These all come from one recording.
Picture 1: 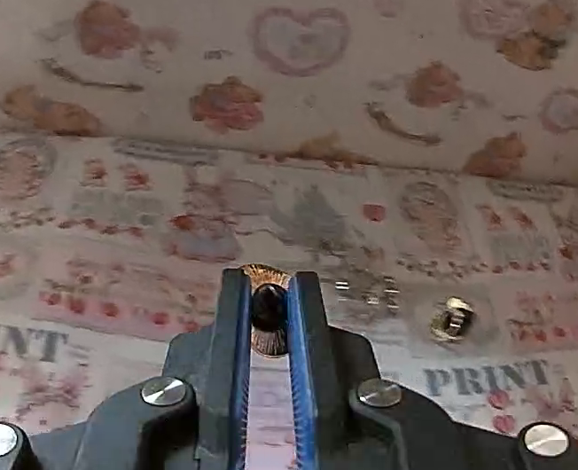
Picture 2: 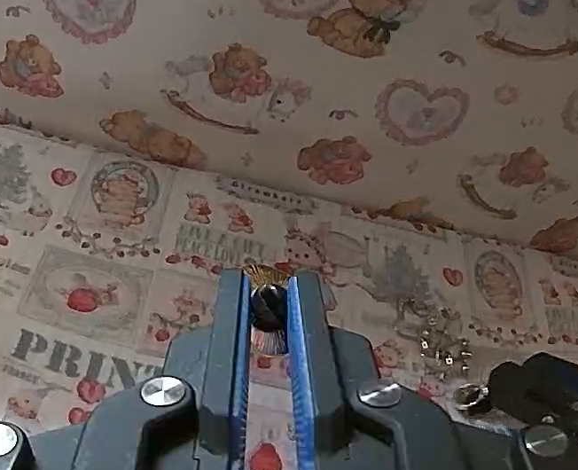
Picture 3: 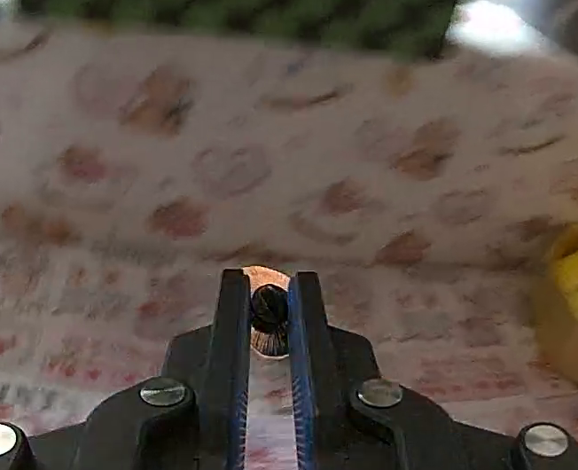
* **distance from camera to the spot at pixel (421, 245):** 0.318 m.
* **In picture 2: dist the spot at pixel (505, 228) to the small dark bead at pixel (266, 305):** 0.178 m.
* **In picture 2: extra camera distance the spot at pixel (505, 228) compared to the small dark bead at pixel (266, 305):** 0.135 m.
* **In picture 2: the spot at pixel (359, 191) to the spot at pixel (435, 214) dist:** 0.041 m.
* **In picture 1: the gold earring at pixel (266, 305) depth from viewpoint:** 0.125 m.
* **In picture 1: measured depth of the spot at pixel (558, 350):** 0.204 m.
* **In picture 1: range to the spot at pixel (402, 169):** 0.251 m.
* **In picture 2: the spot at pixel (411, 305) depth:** 0.228 m.
